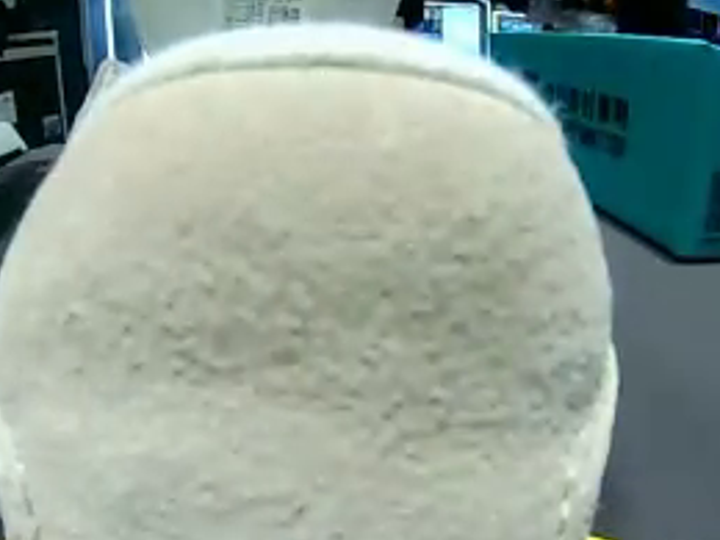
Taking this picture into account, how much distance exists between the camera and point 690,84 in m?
0.317

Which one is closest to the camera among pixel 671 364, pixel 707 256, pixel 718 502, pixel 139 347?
pixel 139 347

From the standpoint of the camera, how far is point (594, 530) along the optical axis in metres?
0.147

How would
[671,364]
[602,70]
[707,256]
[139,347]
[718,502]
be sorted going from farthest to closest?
[602,70], [707,256], [671,364], [718,502], [139,347]

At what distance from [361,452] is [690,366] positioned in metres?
0.232

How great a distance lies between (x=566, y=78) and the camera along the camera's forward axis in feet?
1.559

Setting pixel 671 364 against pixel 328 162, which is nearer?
pixel 328 162

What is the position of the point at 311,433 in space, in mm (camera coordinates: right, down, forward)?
(-4, 14, 48)

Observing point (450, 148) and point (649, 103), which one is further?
point (649, 103)

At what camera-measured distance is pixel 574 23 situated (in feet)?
4.353

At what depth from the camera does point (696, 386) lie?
0.212 metres

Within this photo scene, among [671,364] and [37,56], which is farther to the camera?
[37,56]

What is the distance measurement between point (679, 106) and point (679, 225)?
0.254 feet

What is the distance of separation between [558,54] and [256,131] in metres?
0.506

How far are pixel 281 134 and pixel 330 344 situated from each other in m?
0.018

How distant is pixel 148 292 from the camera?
0.154 ft

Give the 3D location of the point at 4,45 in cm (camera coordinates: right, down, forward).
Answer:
(-144.9, -97.6, 200.0)

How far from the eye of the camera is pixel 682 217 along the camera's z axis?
13.52 inches

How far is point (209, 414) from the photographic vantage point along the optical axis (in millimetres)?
47

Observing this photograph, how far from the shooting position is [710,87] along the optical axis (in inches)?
11.91

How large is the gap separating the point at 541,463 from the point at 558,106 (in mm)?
501

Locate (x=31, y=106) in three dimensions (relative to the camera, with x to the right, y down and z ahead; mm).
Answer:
(-1436, -760, 2256)
